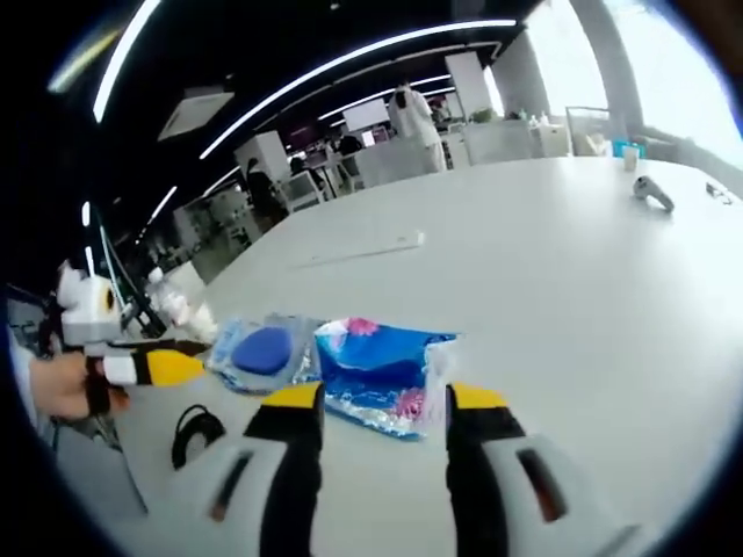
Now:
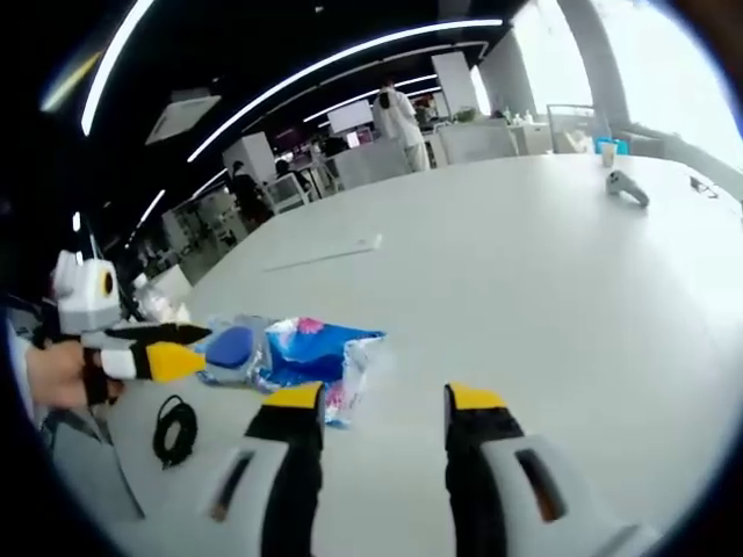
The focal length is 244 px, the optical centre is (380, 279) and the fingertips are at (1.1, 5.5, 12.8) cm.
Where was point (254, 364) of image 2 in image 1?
[301, 372]
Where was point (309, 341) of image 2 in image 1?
[363, 345]
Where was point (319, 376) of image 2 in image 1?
[383, 384]
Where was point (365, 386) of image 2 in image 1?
[440, 393]
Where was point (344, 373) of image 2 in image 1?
[425, 380]
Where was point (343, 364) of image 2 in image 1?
[423, 371]
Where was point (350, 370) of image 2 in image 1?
[430, 377]
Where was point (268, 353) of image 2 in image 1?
[317, 358]
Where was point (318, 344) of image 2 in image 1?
[376, 347]
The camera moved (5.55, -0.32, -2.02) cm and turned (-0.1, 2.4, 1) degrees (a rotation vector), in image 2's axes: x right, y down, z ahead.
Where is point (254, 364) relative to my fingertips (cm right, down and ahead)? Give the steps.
Match in image 1: (301, 372)
Lens distortion: too large to triangulate
Depth by eye ≈ 24.1 cm
Right of the camera ≈ -14.4 cm
Down from the camera ≈ 9.9 cm
From the fingertips = (right, down, depth) - fingertips = (-14.4, 9.9, 24.1) - (1.1, 5.5, 12.8) = (-15.5, 4.4, 11.3) cm
Between the fingers? no
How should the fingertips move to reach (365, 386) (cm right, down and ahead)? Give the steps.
Match in image 1: (440, 393)
Lens distortion: too large to triangulate
Depth by eye ≈ 20.6 cm
Right of the camera ≈ -1.3 cm
Down from the camera ≈ 9.8 cm
From the fingertips = (right, down, depth) - fingertips = (-1.3, 9.8, 20.6) - (1.1, 5.5, 12.8) = (-2.4, 4.3, 7.8) cm
Between the fingers? no
